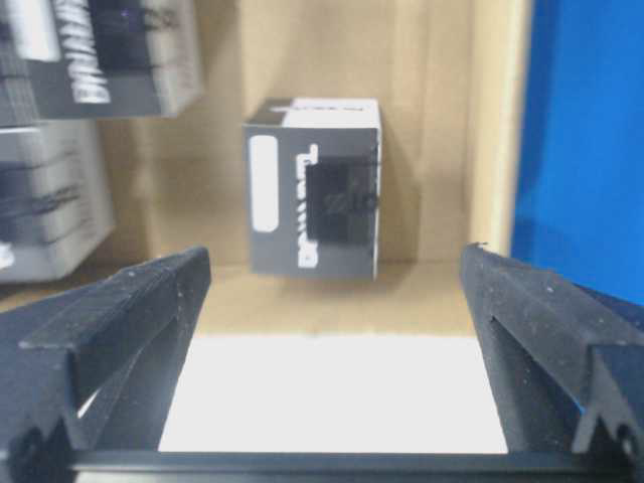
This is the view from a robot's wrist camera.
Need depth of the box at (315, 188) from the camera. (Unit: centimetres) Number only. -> 24.8
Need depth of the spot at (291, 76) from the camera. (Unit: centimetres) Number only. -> 28.4
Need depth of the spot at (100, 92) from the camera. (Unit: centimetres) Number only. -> 23.9
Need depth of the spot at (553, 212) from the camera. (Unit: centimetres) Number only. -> 30.4
